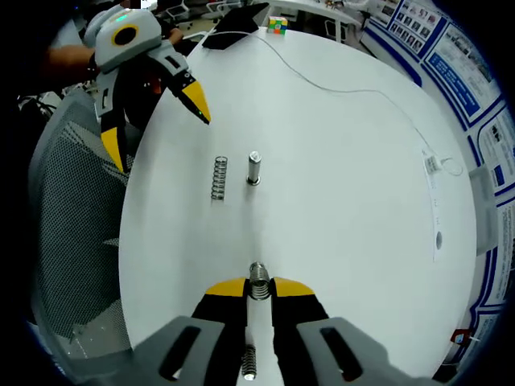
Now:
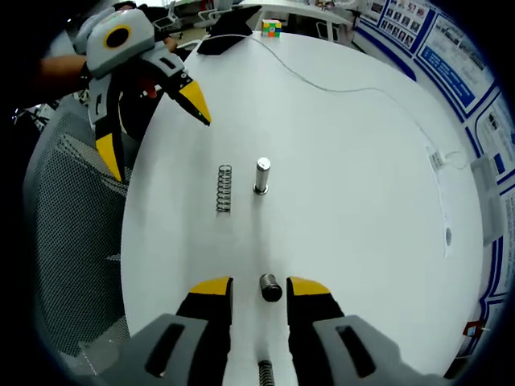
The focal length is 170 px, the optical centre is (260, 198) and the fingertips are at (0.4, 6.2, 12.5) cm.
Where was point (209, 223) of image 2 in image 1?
[204, 209]
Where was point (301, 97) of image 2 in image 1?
[300, 96]
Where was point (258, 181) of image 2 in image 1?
[251, 172]
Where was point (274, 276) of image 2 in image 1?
[264, 265]
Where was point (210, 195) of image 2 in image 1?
[206, 184]
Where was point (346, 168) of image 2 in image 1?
[338, 167]
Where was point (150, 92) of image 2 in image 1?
[154, 86]
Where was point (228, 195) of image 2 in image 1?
[222, 184]
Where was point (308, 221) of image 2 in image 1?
[297, 215]
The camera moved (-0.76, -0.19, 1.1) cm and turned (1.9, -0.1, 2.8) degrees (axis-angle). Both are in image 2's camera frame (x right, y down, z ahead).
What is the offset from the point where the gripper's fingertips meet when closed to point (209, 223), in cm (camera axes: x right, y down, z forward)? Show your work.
Match in image 1: (204, 209)
Lens distortion: small
Without the rotation = (204, 209) rotated by (-1.9, 0.1, -2.8) degrees = (205, 217)
Disparity in y = 217 - 223 = -6 px, too small to triangulate
Depth by eye ≈ 17.9 cm
Right of the camera ≈ -5.6 cm
Down from the camera ≈ 2.7 cm
Offset = (right, down, depth) - fingertips = (-5.6, 2.7, 17.9) - (0.4, 6.2, 12.5) = (-6.0, -3.5, 5.4) cm
Between the fingers? no
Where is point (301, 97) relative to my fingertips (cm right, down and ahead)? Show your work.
Match in image 1: (300, 96)
Lens distortion: too large to triangulate
Depth by eye ≈ 24.6 cm
Right of the camera ≈ 6.9 cm
Down from the camera ≈ -17.1 cm
Offset = (right, down, depth) - fingertips = (6.9, -17.1, 24.6) - (0.4, 6.2, 12.5) = (6.5, -23.3, 12.1) cm
Between the fingers? no
